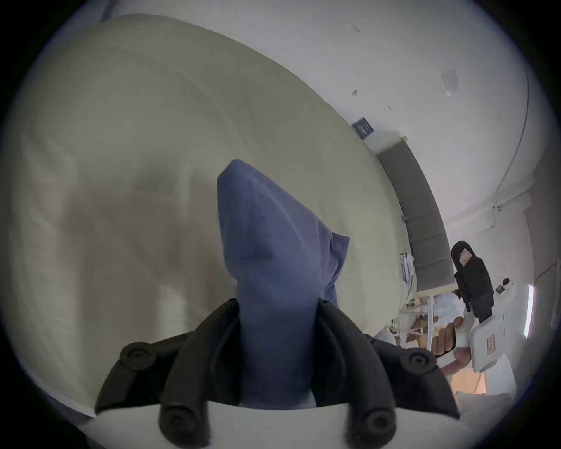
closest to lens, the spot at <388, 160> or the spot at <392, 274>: the spot at <392, 274>
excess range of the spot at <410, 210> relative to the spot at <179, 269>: 31.0 inches
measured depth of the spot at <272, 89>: 13.9 inches
